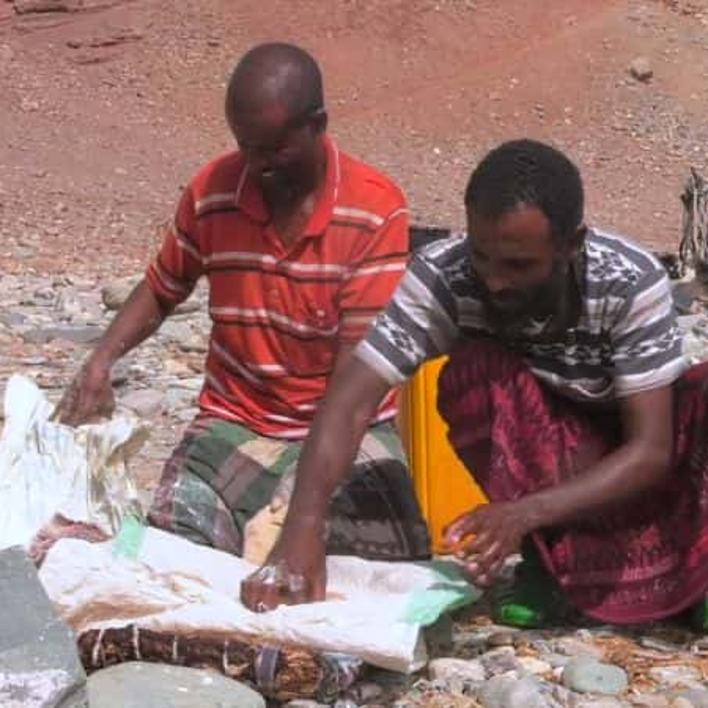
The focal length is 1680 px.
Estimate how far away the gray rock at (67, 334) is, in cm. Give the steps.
Edge pixels: (21, 334), (102, 334)
Physical size ≈ 33.9 cm
Size in pixels = 102 − 21 = 81 px
Depth = focal length × physical size ÷ size in pixels = 1680 × 33.9 ÷ 81 = 703.1 cm
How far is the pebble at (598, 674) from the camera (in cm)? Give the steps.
Edge pixels: (561, 672), (628, 680)
Physical size ≈ 12.8 cm
Size in pixels = √((628 − 561)² + (680 − 672)²) = 67 px
Depth = focal length × physical size ÷ size in pixels = 1680 × 12.8 ÷ 67 = 321.0 cm
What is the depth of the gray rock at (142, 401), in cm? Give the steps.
Edge pixels: (120, 406), (166, 401)
Physical size ≈ 16.5 cm
Size in pixels = √((166 − 120)² + (406 − 401)²) = 46 px
Depth = focal length × physical size ÷ size in pixels = 1680 × 16.5 ÷ 46 = 602.6 cm
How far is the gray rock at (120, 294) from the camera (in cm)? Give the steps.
Edge pixels: (132, 276), (108, 309)
Physical size ≈ 19.4 cm
Size in pixels = √((132 − 108)² + (309 − 276)²) = 41 px
Depth = focal length × physical size ÷ size in pixels = 1680 × 19.4 ÷ 41 = 794.9 cm
